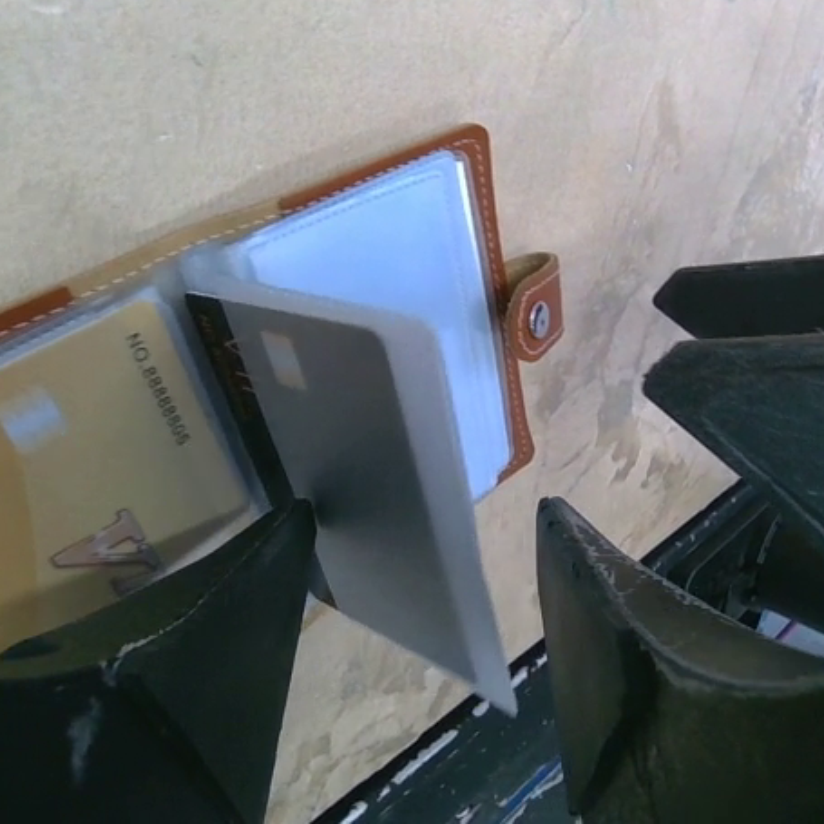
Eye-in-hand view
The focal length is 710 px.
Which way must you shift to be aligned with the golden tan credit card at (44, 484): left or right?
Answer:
Left.
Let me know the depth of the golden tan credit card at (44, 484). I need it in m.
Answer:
0.124 meters.
